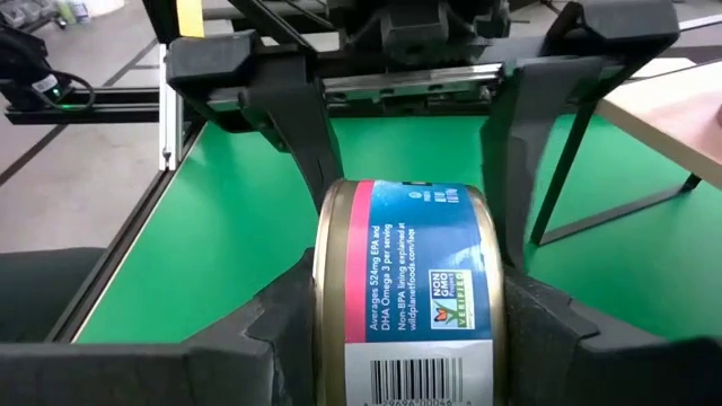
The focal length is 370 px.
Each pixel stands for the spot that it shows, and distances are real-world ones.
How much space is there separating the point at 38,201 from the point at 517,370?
210.8 cm

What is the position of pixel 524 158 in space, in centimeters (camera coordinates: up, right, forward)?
(1.7, 5.7, 13.0)

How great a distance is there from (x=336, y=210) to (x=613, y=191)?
1.278ft

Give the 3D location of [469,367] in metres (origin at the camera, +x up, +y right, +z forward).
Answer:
(-0.035, 0.023, 0.078)

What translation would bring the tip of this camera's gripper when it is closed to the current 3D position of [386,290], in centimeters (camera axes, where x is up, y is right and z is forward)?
(-0.1, -0.6, -2.7)

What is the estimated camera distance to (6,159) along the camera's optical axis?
1.82 metres

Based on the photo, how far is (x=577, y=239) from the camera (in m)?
0.33

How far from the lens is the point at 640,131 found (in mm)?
217

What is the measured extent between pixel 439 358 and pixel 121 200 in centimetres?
184.2

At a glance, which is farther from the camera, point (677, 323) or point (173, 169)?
point (173, 169)

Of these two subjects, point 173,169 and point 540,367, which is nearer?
point 540,367

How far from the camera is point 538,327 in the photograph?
6.9cm

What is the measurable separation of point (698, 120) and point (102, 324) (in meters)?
0.44

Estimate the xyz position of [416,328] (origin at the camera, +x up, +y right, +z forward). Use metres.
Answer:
(-0.027, 0.011, 0.080)

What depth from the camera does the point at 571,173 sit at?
1.314ft

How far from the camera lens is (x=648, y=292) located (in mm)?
292

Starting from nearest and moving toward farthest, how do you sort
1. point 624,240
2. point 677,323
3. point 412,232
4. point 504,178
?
1. point 412,232
2. point 504,178
3. point 677,323
4. point 624,240

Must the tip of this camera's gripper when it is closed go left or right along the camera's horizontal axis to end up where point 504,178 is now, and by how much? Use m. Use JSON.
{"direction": "right", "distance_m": 0.040}

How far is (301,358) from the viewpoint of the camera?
75 mm

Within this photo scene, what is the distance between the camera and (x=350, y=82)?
0.474 ft

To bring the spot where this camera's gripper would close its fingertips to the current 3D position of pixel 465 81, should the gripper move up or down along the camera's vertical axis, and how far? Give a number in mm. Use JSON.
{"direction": "up", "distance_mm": 65}

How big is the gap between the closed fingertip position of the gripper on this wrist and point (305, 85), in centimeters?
7.2

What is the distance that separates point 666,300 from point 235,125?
0.34m

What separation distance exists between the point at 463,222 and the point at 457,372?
1.35 inches

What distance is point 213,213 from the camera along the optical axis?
0.38 meters

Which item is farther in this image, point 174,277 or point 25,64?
point 25,64

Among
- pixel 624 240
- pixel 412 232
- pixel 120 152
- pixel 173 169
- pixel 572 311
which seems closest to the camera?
pixel 572 311
